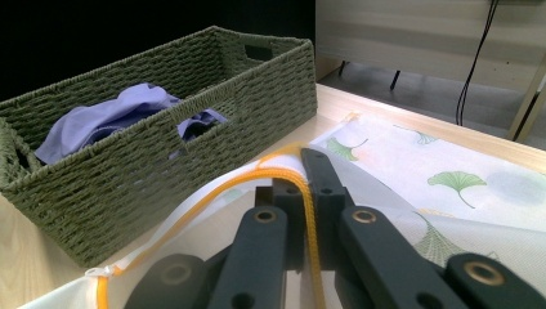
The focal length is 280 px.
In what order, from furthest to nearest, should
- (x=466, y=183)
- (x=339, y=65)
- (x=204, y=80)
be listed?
(x=339, y=65) → (x=204, y=80) → (x=466, y=183)

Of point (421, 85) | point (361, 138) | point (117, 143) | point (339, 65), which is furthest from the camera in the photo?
point (339, 65)

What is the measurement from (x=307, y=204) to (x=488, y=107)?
5.866ft

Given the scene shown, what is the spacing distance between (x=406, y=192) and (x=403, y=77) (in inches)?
70.97

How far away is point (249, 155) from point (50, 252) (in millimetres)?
260

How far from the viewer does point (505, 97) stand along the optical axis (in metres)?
1.491

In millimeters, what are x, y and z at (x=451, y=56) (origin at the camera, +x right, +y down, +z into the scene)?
(759, -417, 1180)

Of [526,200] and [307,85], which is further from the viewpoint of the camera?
[307,85]

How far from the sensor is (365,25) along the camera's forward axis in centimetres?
137.8

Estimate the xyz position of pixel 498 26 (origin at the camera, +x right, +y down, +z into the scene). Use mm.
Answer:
(832, -469, 1021)

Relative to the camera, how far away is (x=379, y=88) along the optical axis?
1.817 metres

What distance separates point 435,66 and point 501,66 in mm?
236

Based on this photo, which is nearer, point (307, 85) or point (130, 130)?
point (130, 130)

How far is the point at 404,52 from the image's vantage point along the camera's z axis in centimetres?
131.8

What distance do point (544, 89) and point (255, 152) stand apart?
1.254 meters

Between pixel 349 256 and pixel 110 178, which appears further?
pixel 110 178

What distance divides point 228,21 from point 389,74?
4.099 feet

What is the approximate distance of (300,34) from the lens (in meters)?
1.488

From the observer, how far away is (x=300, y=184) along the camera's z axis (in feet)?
0.285

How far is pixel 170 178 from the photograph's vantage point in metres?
0.320

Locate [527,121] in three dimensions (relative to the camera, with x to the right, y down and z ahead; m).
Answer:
(1.052, -0.134, 1.148)

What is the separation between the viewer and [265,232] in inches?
2.53

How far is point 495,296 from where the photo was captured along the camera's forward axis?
4.7cm
